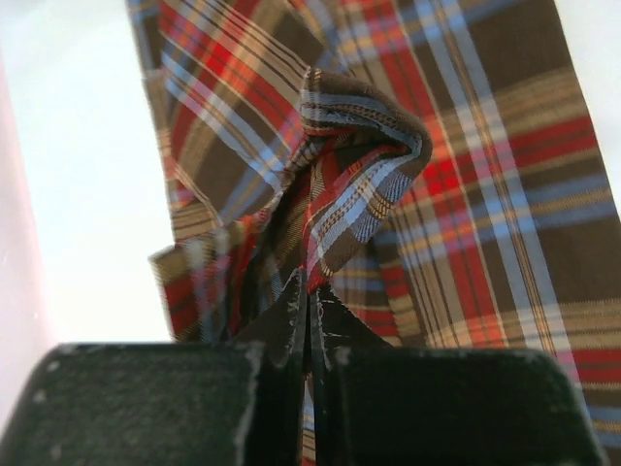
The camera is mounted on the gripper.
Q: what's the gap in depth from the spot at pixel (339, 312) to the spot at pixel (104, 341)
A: 293 mm
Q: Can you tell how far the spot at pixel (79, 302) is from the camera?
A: 406 mm
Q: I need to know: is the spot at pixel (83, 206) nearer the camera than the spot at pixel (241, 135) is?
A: no
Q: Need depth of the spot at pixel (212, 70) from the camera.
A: 262 mm
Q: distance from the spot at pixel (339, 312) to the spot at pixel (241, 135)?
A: 191 mm
